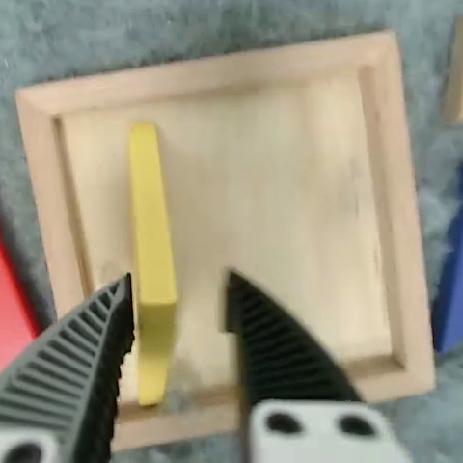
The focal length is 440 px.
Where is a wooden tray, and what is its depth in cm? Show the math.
Location: (211, 73)
Endpoints: (49, 271), (418, 214)
Size in pixels = sqrt((418 - 49)^2 + (271 - 214)^2) = 373 px
Actual size ≈ 10.4 cm
Depth = focal length * actual size / size in pixels = 440 * 10.4 / 373 = 12.3 cm
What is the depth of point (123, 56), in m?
0.117
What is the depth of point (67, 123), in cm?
12.0
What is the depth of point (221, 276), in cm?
13.0
